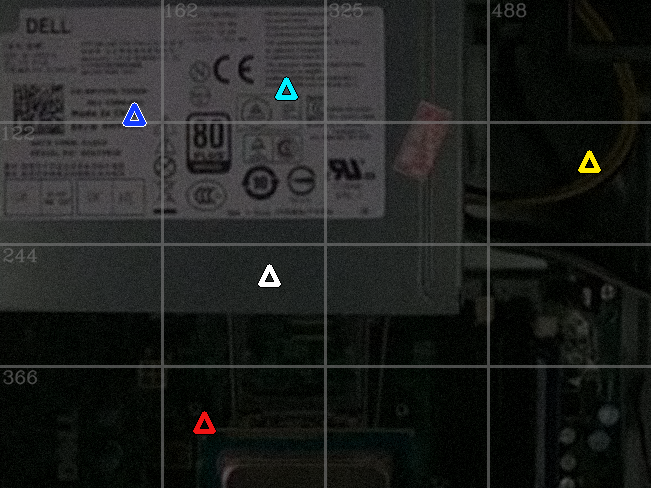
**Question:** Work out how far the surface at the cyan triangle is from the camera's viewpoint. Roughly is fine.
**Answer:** It's 0.18 meters away.

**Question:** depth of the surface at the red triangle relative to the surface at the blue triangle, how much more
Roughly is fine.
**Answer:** The gap is 0.15 meters.

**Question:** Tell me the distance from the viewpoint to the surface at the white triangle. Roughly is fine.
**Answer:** Roughly 0.18 meters from the viewpoint.

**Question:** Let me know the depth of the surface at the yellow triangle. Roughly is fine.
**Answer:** Roughly 0.34 meters.

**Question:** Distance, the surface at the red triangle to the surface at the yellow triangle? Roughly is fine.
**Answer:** About 0.17 meters, straight-line.

